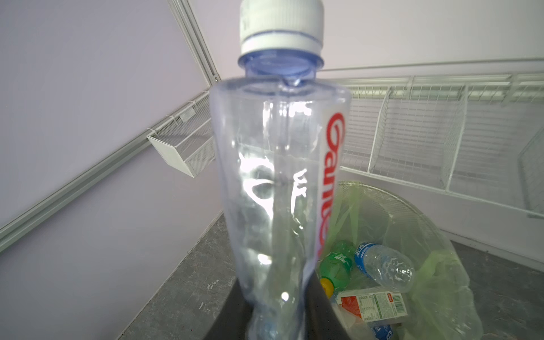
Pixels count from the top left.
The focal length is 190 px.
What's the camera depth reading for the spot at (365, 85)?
394 mm
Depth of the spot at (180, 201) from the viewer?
656 mm
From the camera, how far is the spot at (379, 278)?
334 mm
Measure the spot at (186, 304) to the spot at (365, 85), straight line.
728 mm
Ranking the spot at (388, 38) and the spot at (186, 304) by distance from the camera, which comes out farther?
The spot at (186, 304)
